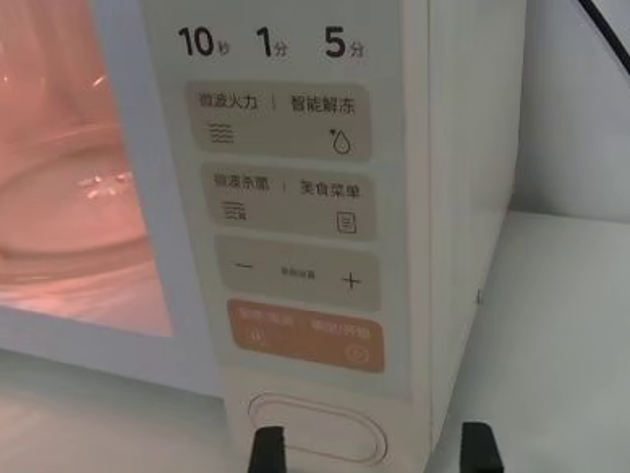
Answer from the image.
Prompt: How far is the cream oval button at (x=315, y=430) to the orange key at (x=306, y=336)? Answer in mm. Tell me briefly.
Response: My estimate is 47 millimeters.

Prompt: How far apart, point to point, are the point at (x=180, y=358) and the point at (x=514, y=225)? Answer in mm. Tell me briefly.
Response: Estimated: 281 millimeters.

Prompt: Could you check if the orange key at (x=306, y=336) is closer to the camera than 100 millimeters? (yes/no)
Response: no

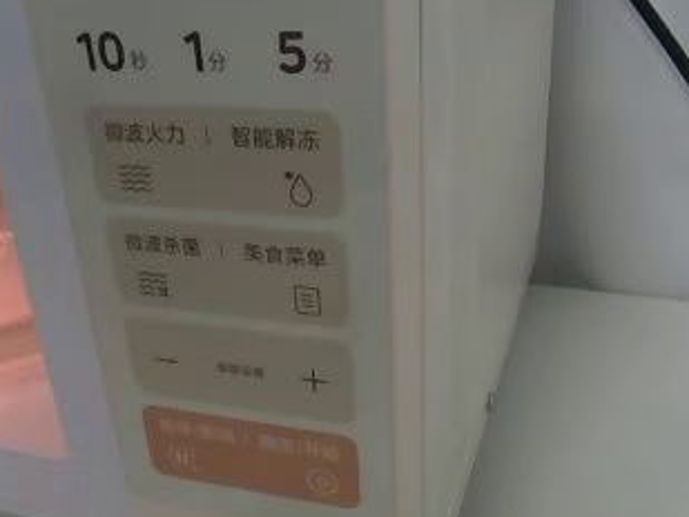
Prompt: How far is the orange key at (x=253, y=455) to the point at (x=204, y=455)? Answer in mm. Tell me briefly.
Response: My estimate is 15 millimeters.

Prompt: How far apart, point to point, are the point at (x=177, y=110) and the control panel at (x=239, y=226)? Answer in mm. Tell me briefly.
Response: Estimated: 28 millimeters.

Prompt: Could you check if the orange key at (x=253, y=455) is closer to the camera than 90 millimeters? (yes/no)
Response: no

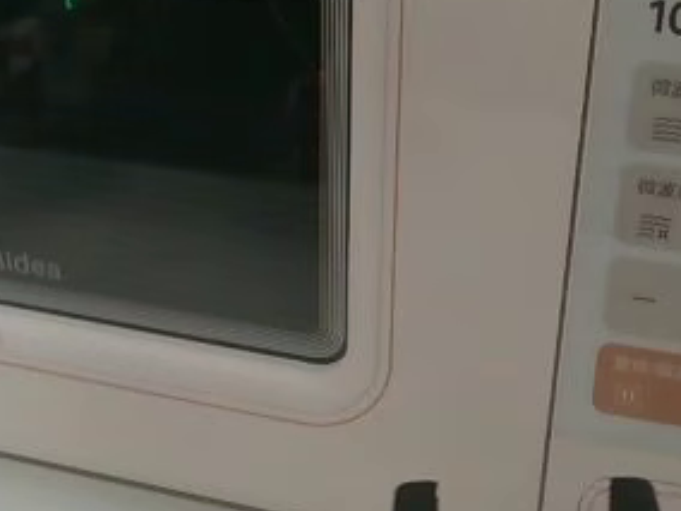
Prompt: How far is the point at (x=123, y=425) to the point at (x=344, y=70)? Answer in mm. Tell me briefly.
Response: My estimate is 149 millimeters.

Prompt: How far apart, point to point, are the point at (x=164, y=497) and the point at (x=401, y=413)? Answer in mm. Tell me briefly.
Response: Estimated: 112 millimeters.

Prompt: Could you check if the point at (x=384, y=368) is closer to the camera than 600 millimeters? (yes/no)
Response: yes

